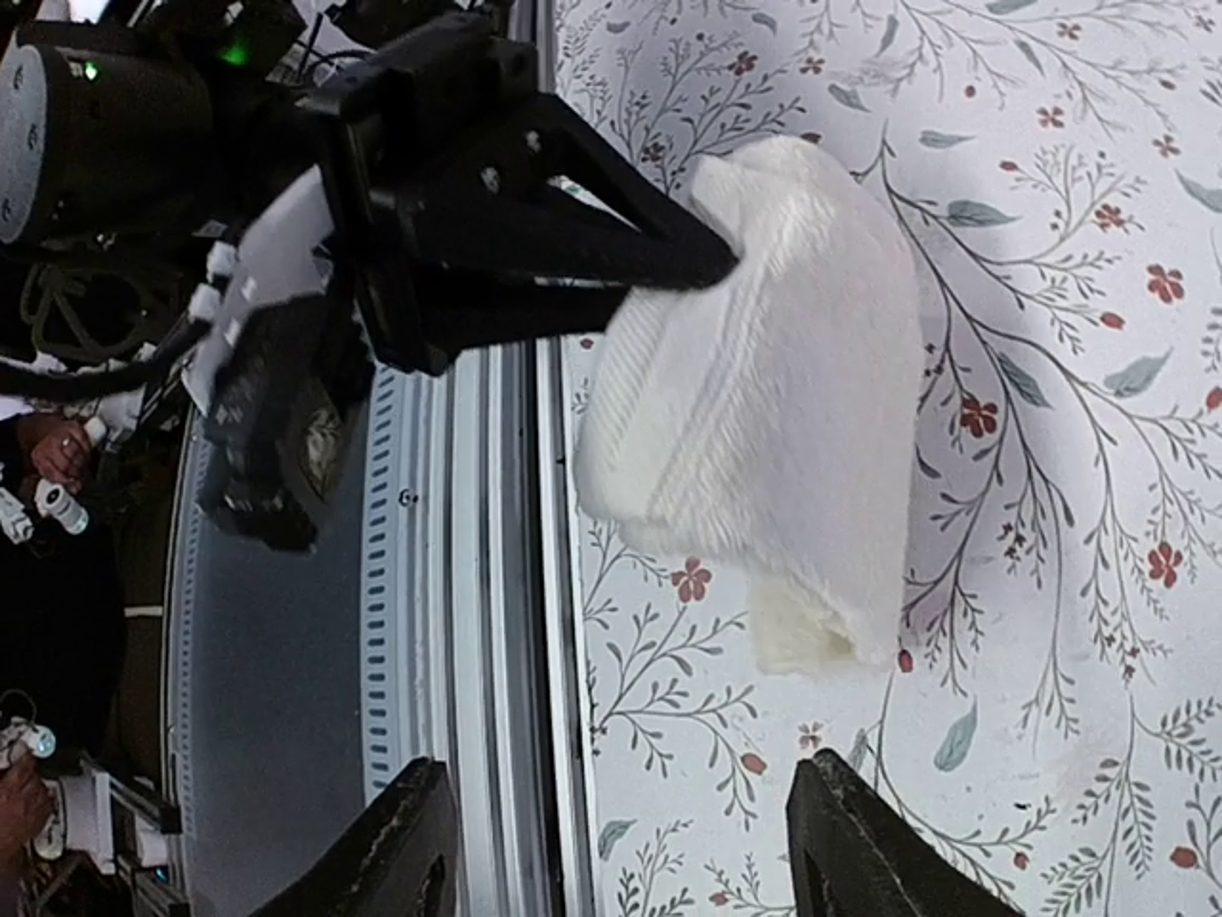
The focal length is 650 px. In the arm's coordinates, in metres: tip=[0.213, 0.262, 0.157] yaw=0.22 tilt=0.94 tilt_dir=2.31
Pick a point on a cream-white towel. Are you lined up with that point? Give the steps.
Cream-white towel: pixel (749, 428)
Going straight down, the gripper lands at: (855, 709)
Error right in the picture ~ 0.010 m (measured parallel to the ground, though from here the point appears left of the landing spot)
Error up in the picture ~ 0.071 m
Picture right, in the arm's axes = (cos(yaw), sin(yaw)) = (cos(0.22), sin(0.22)) = (0.976, 0.218)
Picture up, in the arm's axes = (-sin(yaw), cos(yaw)) = (-0.218, 0.976)
Move = error right * picture right + error up * picture up = 0.010 * (0.976, 0.218) + 0.071 * (-0.218, 0.976) = (-0.006, 0.071) m
Target = tip + move = (0.213, 0.262) + (-0.006, 0.071) = (0.207, 0.333) m
Distance to move = sqrt((-0.006)**2 + 0.071**2) = 0.071 m
Lined up (within 0.02 m)? 0.071 >= 0.02, so no
